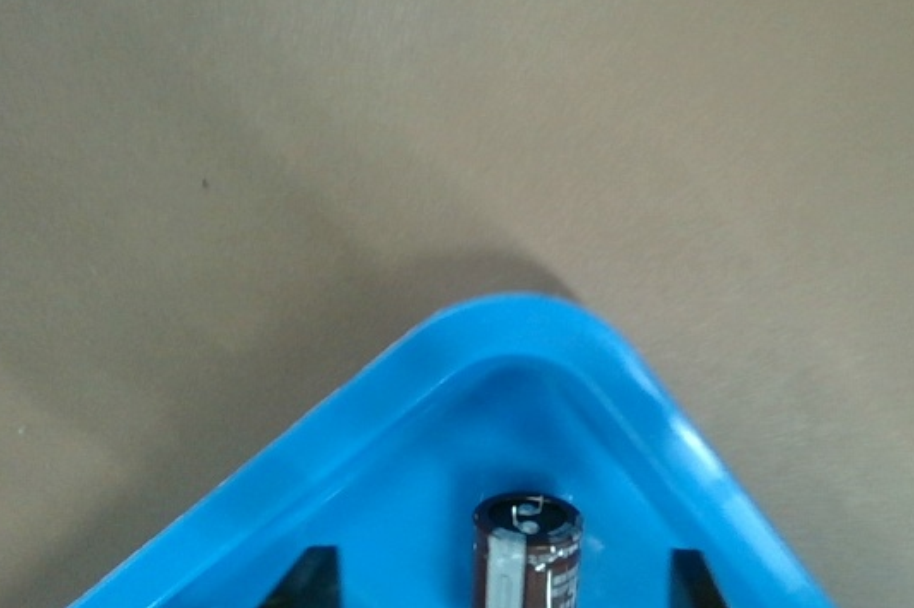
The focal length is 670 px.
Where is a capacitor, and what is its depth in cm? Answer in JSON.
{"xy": [525, 593], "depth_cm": 17.5}
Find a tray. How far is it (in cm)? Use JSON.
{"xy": [558, 336], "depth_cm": 15.3}
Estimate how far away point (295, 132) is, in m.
0.172
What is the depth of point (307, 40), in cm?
16.7
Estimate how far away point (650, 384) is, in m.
0.158
